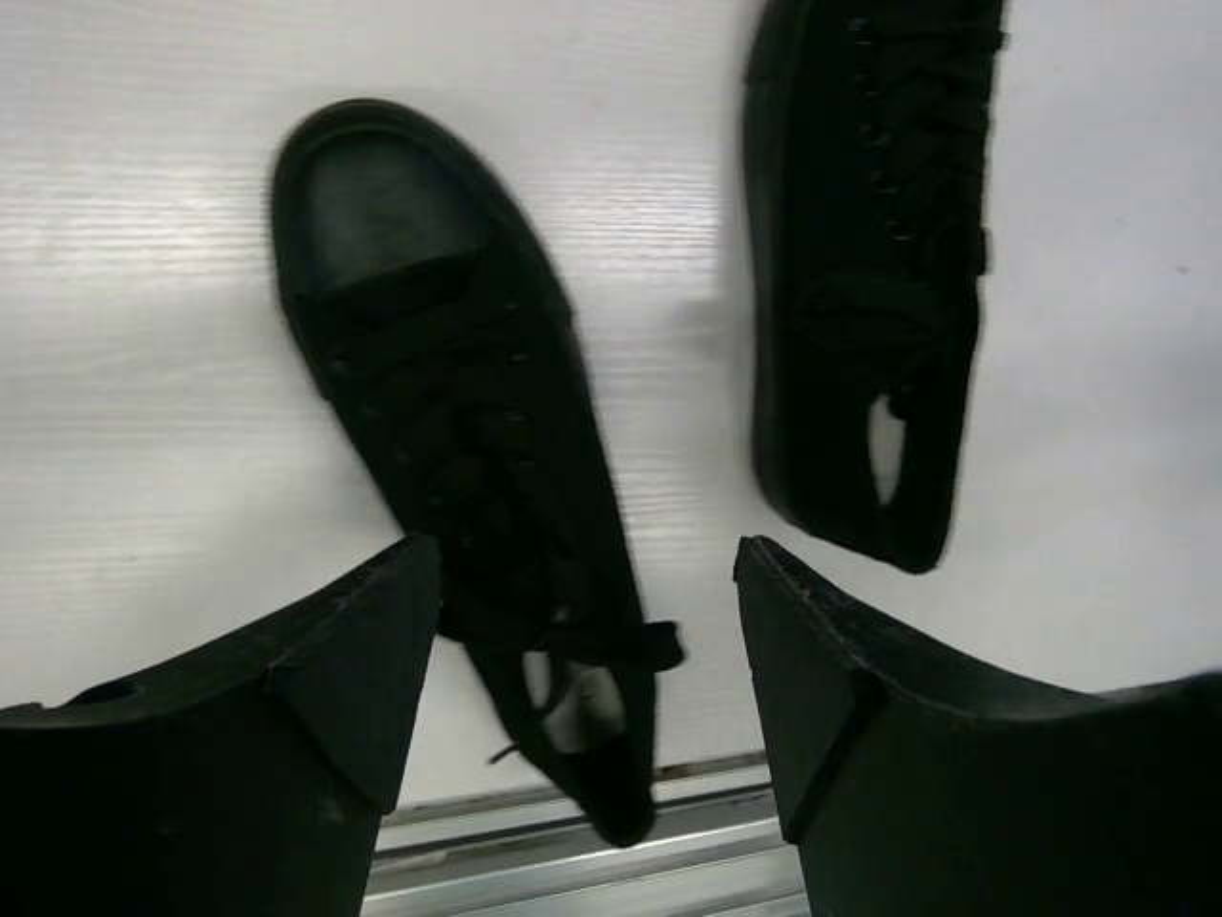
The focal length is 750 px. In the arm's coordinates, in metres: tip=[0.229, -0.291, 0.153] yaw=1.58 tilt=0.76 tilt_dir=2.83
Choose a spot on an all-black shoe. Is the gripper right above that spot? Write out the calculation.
All-black shoe: at (426, 306)
Where the gripper would land: (520, 479)
Error right in the image ~ -0.025 m
Error up in the image ~ 0.051 m
Image right, in the arm's axes = (cos(yaw), sin(yaw)) = (cos(1.58), sin(1.58)) = (-0.009, 1.000)
Image up, in the arm's axes = (-sin(yaw), cos(yaw)) = (-1.000, -0.009)
Move = error right * image right + error up * image up = -0.025 * (-0.009, 1.000) + 0.051 * (-1.000, -0.009) = (-0.051, -0.025) m
New position = tip + move = (0.229, -0.291) + (-0.051, -0.025) = (0.178, -0.316) m
Distance to move = sqrt((-0.051)**2 + (-0.025)**2) = 0.057 m
Lined up (within 0.02 m)? 0.057 >= 0.02, so no
